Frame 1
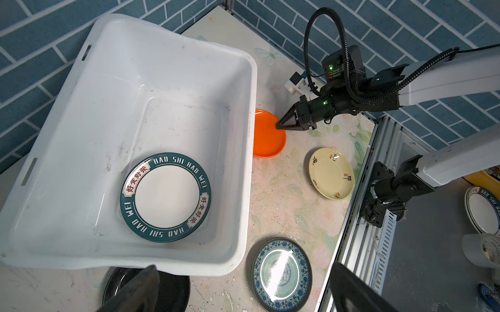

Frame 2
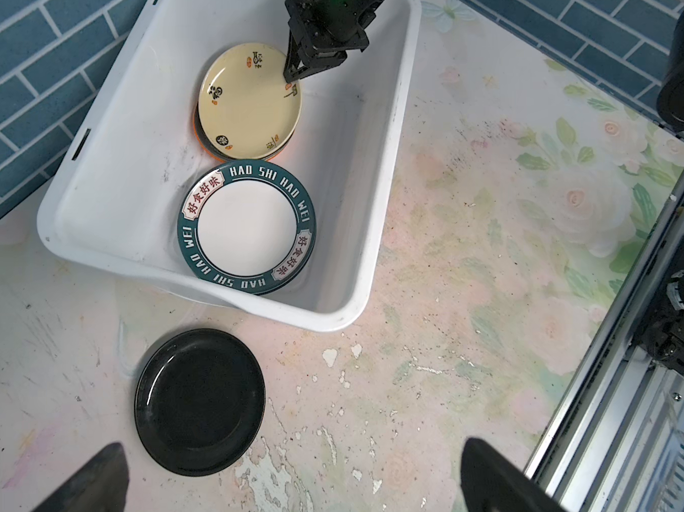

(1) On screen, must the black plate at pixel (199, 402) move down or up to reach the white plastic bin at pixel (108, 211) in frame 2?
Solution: up
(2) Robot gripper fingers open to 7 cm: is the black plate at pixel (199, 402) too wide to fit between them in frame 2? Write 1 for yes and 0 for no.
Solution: 1
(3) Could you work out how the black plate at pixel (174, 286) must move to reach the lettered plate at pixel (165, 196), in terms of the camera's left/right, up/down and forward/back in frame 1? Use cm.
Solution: 3.6 cm to the left; 16.2 cm up; 4.1 cm forward
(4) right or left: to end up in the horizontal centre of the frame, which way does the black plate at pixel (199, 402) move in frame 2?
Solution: right
